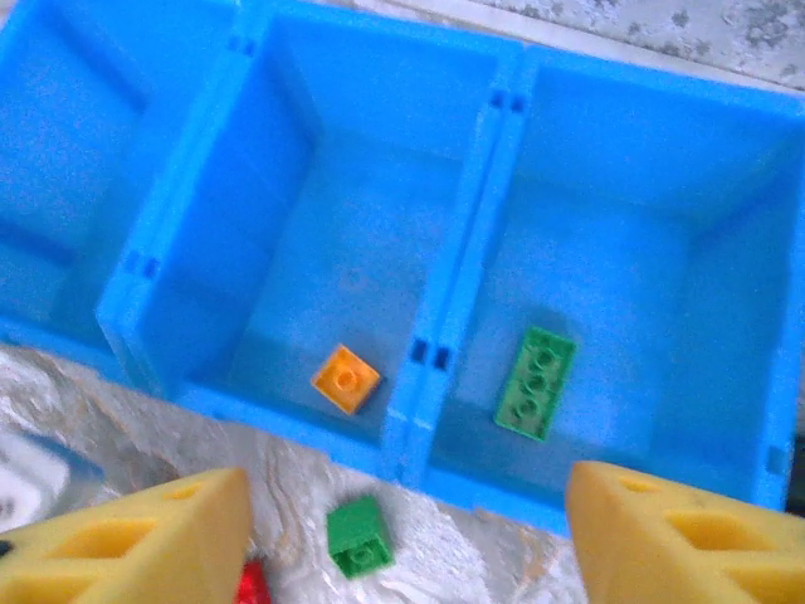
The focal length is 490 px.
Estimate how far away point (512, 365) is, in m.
0.323
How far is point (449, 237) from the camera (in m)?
0.233
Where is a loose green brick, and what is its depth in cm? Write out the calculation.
Location: (359, 535)
Endpoints: (345, 502), (369, 572)
Apparent size = √((369 − 345)² + (572 − 502)²) = 74 px
Actual size ≈ 4.3 cm
Depth = focal length × actual size ÷ apparent size = 490 × 4.3 ÷ 74 = 28.5 cm
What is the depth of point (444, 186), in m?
0.358
